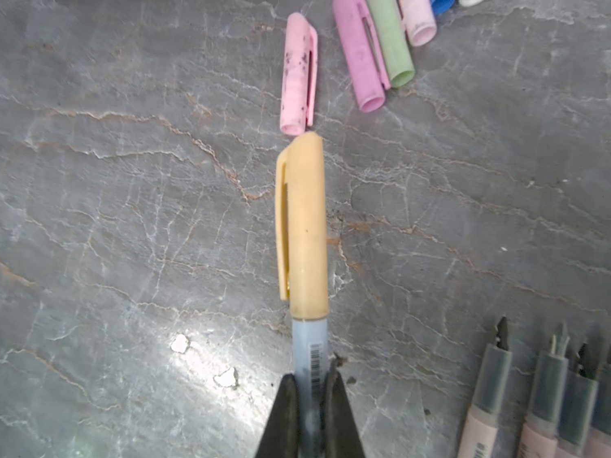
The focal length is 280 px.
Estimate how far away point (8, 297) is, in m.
0.155
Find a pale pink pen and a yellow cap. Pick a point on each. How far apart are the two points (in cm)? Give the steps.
Pale pink pen: pixel (301, 51), depth: about 14.3 cm
Yellow cap: pixel (301, 214), depth: about 8.9 cm
Offset in the image plane: about 8.3 cm
Depth offset = 14.3 - 8.9 = 5.4 cm
Straight-line distance = sqrt(offset in the image plane^2 + depth offset^2) = sqrt(8.3^2 + 5.4^2) = 9.9 cm
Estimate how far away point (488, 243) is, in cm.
13.8
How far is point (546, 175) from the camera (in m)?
0.139
